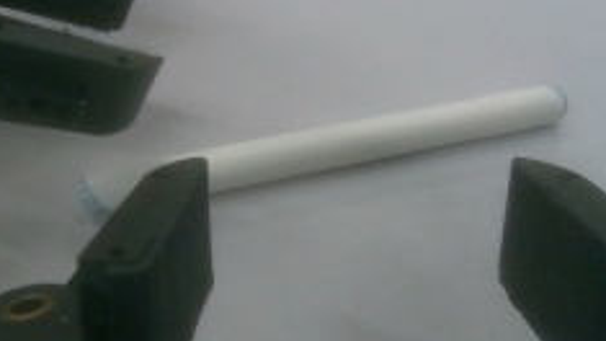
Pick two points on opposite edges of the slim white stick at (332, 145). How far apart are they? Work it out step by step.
True size ~ 14.4 cm
Opposite edges: (83, 196), (566, 99)
Size in pixels = sqrt((566 - 83)**2 + (196 - 99)**2) = 493 px
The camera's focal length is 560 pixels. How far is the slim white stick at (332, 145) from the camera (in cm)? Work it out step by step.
Distance from the camera = focal length * true size / size in pixels = 560 * 14.4 / 493 = 16.4 cm
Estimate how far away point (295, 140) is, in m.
0.163
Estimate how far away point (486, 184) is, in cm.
16.5
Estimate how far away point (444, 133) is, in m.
0.167
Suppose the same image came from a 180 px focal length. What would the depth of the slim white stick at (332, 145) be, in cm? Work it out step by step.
Distance from the camera = focal length * true size / size in pixels = 180 * 14.4 / 493 = 5.3 cm
